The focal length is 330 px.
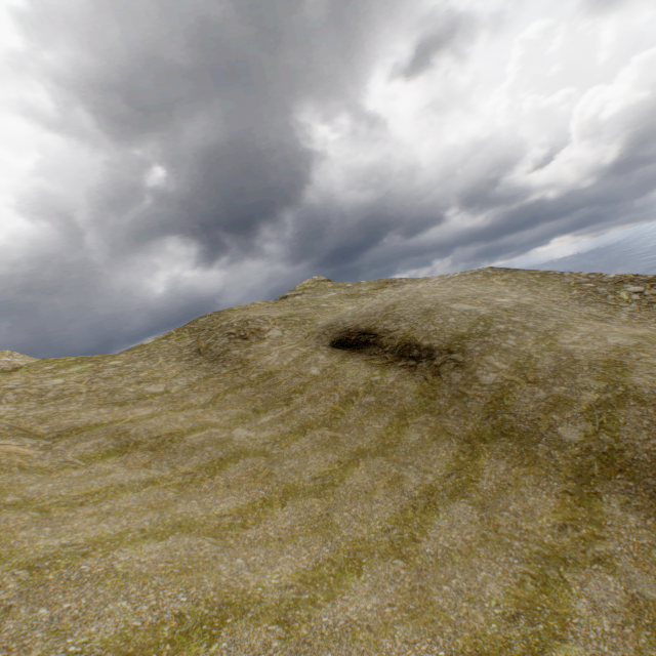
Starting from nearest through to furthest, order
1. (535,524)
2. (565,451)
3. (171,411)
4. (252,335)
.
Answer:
(535,524) → (565,451) → (171,411) → (252,335)

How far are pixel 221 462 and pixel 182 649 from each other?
22.9 ft

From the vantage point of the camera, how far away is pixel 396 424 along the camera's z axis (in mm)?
13602

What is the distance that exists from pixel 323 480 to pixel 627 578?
25.0ft

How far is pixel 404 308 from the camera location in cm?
2220

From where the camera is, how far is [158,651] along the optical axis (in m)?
5.12

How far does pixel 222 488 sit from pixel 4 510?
534 centimetres

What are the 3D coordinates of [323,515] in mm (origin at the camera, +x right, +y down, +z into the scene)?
(-131, 5315, 9320)

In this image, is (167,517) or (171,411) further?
(171,411)

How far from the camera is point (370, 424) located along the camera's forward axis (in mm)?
13977

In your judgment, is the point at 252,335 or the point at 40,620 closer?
the point at 40,620

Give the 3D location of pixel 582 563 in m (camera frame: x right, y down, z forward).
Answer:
(5.78, 5.34, 7.44)

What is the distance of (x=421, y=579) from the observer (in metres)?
7.27

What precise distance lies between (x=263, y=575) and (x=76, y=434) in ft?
37.3

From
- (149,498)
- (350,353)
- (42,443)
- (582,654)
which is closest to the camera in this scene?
(582,654)

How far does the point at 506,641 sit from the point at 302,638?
376 cm

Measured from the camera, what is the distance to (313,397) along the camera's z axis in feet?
55.1

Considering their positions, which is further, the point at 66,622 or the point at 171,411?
the point at 171,411

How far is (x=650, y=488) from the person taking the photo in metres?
8.62

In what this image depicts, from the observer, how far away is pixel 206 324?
32.8 metres

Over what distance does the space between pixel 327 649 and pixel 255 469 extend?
21.5 ft

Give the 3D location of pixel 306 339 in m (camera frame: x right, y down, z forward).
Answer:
(-1.61, 0.90, 25.17)

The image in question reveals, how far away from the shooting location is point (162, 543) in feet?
24.6
